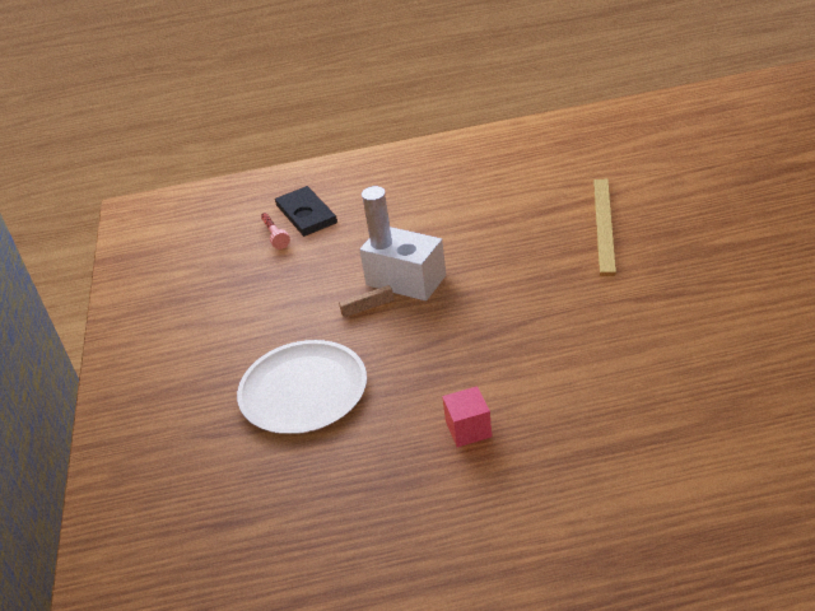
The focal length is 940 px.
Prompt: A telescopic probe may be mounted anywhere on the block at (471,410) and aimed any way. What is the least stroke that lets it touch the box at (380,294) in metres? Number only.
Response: 0.195

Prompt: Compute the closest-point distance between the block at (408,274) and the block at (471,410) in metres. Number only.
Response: 0.182

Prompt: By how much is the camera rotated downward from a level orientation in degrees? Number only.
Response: 40

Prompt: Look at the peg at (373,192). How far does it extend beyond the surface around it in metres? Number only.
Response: 0.067

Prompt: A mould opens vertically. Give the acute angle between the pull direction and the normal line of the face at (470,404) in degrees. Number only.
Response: 0

